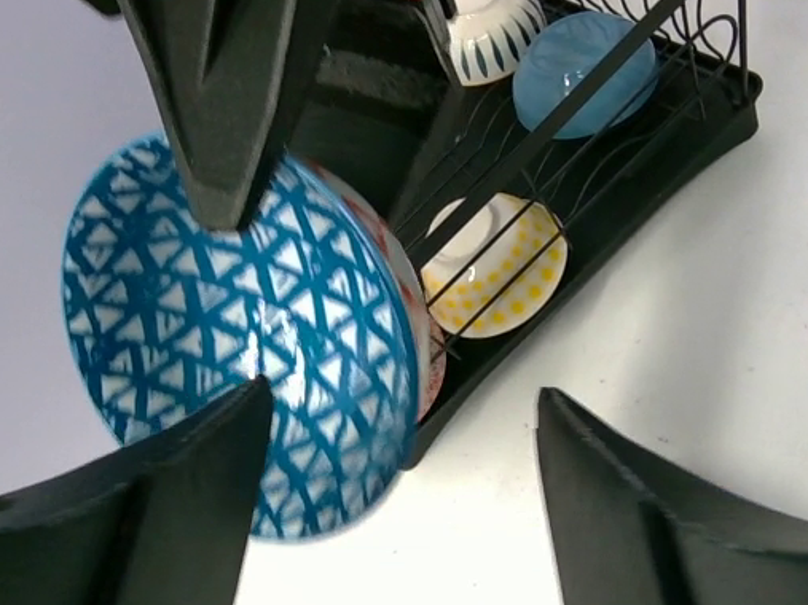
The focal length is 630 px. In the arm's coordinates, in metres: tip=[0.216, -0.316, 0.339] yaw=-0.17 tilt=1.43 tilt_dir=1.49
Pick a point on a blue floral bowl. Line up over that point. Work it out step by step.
Blue floral bowl: at (184, 311)
Where the gripper would land: (422, 410)
Offset right in the image: about -0.076 m
Offset up in the image: about 0.040 m
Image right, in the arm's axes = (cos(yaw), sin(yaw)) = (cos(-0.17), sin(-0.17)) = (0.986, -0.169)
Image up, in the arm's axes = (-sin(yaw), cos(yaw)) = (0.169, 0.986)
Move = offset right * image right + offset up * image up = -0.076 * (0.986, -0.169) + 0.040 * (0.169, 0.986) = (-0.068, 0.052) m
Goal = tip + move = (0.216, -0.316) + (-0.068, 0.052) = (0.148, -0.264) m
Length of the move = sqrt((-0.068)^2 + 0.052^2) = 0.086 m
Lined up already (within 0.02 m)? 0.086 >= 0.02, so no
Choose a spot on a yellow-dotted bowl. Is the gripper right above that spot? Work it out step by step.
Yellow-dotted bowl: at (534, 241)
Where the gripper would land: (422, 410)
Offset right in the image: about -0.040 m (as if seen from straight overhead; perspective puts the point's pixel right of the landing spot)
Offset up in the image: about 0.214 m
Image right, in the arm's axes = (cos(yaw), sin(yaw)) = (cos(-0.17), sin(-0.17)) = (0.986, -0.169)
Image up, in the arm's axes = (-sin(yaw), cos(yaw)) = (0.169, 0.986)
Move = offset right * image right + offset up * image up = -0.040 * (0.986, -0.169) + 0.214 * (0.169, 0.986) = (-0.003, 0.218) m
Goal = tip + move = (0.216, -0.316) + (-0.003, 0.218) = (0.213, -0.098) m
Length of the move = sqrt((-0.003)^2 + 0.218^2) = 0.218 m
Lined up (within 0.02 m)? 0.218 >= 0.02, so no
